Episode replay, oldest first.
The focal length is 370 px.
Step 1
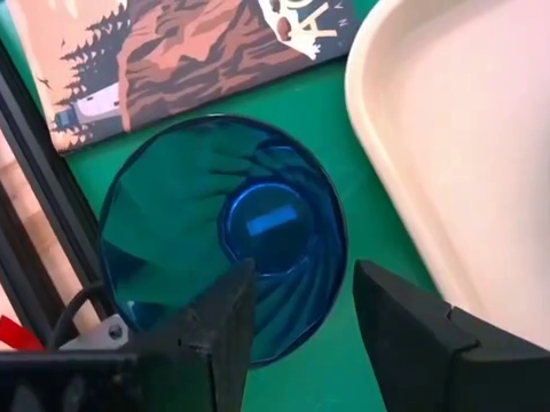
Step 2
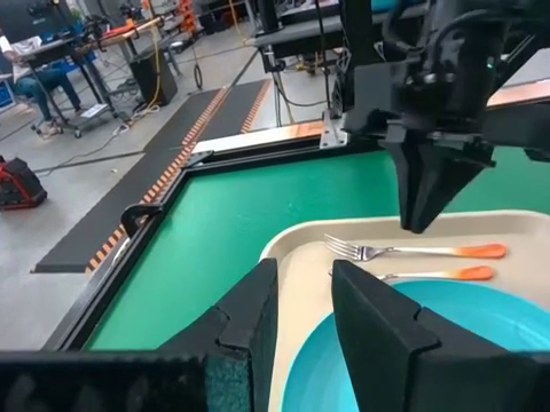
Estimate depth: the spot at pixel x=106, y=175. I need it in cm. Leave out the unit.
366.7

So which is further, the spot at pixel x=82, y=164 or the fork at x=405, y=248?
spot at pixel x=82, y=164

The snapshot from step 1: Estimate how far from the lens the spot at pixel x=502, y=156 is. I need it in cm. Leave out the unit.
22.1

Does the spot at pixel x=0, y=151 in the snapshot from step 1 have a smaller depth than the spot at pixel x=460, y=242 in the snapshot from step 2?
Yes.

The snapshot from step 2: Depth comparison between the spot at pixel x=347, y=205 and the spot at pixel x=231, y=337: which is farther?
spot at pixel x=347, y=205

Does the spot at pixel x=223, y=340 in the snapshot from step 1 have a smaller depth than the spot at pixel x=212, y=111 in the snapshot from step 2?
Yes.

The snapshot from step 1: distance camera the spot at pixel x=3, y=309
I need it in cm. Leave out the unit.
25.9

